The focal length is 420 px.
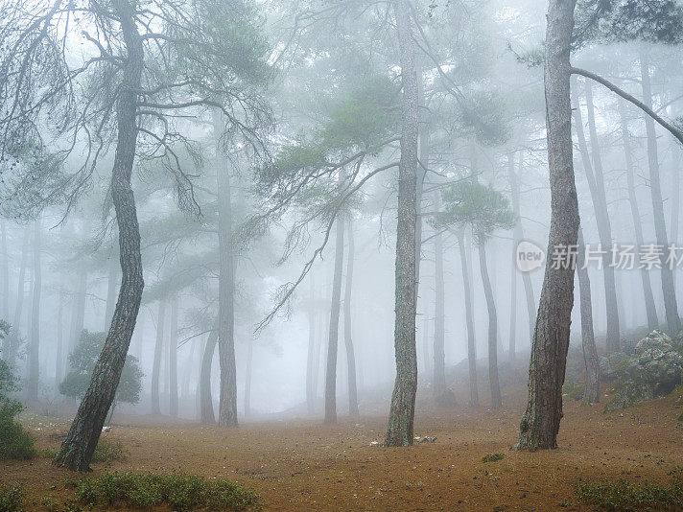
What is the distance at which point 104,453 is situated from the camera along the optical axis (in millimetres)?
7316

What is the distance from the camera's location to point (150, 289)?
19.6 meters

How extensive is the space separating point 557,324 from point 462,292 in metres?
34.5

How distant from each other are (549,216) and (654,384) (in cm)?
2675

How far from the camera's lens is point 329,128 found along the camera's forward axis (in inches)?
385

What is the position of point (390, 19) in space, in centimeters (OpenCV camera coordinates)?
(157, -750, 1344)

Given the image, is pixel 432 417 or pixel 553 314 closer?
pixel 553 314

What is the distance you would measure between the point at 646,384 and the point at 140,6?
1521cm

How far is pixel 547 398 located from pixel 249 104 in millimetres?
7803

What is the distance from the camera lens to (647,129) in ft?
55.2

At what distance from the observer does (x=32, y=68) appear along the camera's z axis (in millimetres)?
7515

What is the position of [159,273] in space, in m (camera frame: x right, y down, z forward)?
(-13.16, 1.28, 30.86)

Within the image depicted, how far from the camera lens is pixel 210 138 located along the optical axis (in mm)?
18428

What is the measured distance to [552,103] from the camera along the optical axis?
7.38 m

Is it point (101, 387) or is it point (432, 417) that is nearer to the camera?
point (101, 387)

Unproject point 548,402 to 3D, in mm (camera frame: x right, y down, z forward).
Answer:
(3221, 2277, 6576)

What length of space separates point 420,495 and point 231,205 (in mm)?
15558

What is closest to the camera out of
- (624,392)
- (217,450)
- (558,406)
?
(558,406)

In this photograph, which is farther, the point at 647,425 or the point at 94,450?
the point at 647,425

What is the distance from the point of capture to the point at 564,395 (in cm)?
1437

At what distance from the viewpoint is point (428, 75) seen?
18199mm

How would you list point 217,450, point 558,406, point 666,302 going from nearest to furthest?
1. point 558,406
2. point 217,450
3. point 666,302

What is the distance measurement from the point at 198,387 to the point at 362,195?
23.3m
